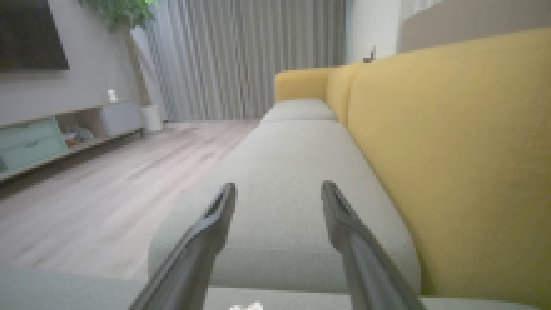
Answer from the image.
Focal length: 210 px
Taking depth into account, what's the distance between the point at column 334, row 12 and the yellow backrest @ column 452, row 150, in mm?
3208

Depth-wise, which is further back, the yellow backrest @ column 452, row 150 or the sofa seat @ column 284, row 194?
sofa seat

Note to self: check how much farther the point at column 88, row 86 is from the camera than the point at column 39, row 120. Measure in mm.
687

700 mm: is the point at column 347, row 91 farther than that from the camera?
Yes

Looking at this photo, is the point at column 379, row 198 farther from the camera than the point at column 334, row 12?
No

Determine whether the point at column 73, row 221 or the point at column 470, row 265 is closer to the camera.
point at column 470, row 265

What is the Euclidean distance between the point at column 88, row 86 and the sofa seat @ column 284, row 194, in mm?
2910

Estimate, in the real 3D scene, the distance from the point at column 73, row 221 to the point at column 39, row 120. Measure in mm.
1132

